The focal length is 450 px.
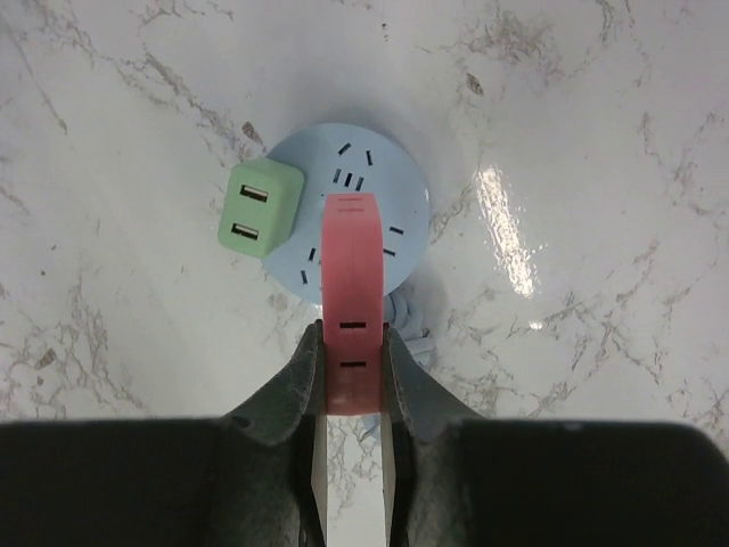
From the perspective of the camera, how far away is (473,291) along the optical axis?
274 mm

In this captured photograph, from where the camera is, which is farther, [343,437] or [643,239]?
[343,437]

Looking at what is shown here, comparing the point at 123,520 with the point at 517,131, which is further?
the point at 517,131

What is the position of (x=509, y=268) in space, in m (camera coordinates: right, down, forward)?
(0.088, -0.004, 0.267)

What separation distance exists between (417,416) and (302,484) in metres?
0.023

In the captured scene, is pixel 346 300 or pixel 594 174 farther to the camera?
pixel 594 174

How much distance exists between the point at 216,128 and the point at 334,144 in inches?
3.21

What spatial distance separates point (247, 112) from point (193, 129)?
3.6 centimetres

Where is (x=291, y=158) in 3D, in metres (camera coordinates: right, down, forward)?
(-0.037, -0.061, 0.233)

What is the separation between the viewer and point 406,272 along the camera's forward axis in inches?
9.57

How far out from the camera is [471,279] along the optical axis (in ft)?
0.891

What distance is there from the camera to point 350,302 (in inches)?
4.72

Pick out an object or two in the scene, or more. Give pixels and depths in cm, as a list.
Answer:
- round pale-blue socket hub [386,194]: 23.3 cm
- green USB adapter [262,205]: 19.6 cm
- pink plug [351,274]: 11.8 cm

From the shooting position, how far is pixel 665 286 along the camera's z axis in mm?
258

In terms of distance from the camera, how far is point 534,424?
0.034 m

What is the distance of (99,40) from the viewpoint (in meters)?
0.255

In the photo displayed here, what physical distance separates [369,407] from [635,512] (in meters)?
0.107

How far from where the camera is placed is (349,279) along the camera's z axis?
0.119 meters
